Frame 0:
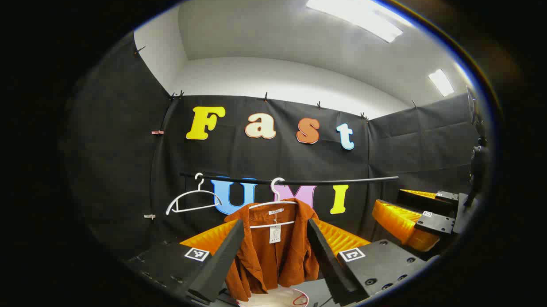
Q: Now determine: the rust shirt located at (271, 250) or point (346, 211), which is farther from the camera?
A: Point (346, 211).
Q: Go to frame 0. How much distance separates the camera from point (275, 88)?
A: 1699 millimeters.
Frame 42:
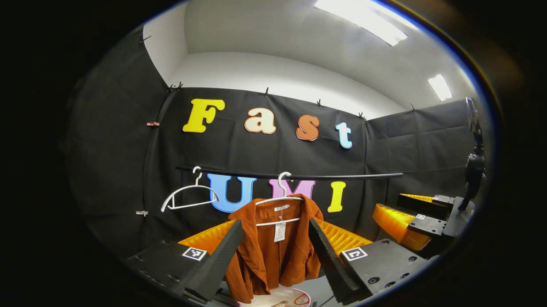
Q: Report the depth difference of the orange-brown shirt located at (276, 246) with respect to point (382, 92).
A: -1349 millimeters.
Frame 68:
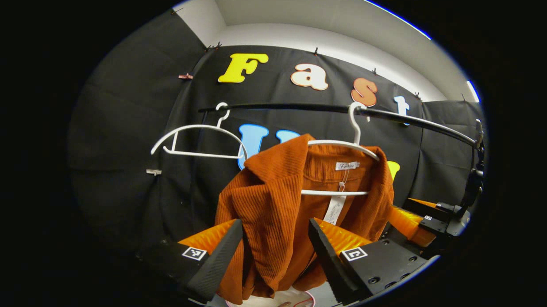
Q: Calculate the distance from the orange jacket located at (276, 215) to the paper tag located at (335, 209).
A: 150 millimeters.
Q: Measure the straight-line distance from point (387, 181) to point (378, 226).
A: 120 millimeters.
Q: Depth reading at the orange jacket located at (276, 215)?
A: 155 millimeters.
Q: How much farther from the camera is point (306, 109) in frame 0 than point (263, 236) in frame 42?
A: 761 millimeters.
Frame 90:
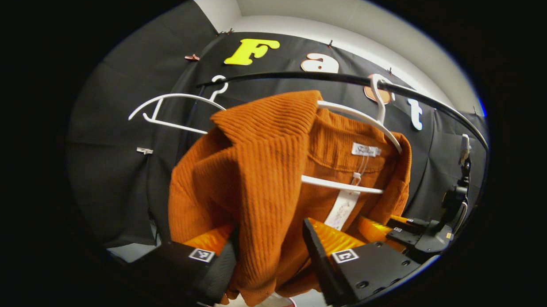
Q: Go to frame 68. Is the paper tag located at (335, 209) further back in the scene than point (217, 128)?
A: No.
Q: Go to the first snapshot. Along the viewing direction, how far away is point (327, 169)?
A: 1032 millimeters.
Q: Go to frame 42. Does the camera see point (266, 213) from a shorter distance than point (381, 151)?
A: Yes.
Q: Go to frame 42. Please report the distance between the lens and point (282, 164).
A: 994 millimeters.
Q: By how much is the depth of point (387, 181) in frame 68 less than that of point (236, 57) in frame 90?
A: 446 millimeters.
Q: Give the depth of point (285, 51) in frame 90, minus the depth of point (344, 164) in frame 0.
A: -353 millimeters.
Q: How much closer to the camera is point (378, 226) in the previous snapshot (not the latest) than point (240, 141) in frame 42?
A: 767 millimeters.
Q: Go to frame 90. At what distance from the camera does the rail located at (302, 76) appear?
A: 212 millimeters.
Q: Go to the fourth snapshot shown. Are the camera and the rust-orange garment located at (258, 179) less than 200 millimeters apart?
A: Yes.
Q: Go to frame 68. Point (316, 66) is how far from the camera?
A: 762 millimeters.
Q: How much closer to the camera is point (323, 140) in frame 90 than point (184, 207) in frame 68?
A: 590 millimeters.
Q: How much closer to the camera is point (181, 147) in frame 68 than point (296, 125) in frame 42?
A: 320 millimeters.
